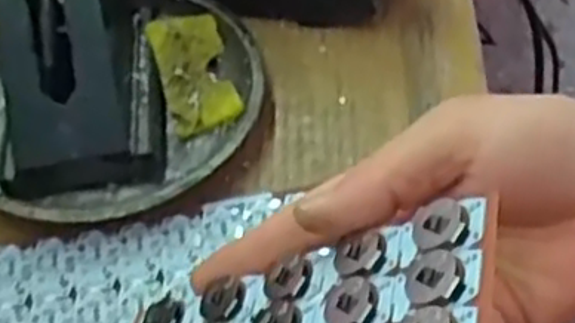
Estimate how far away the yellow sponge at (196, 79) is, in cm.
44.4
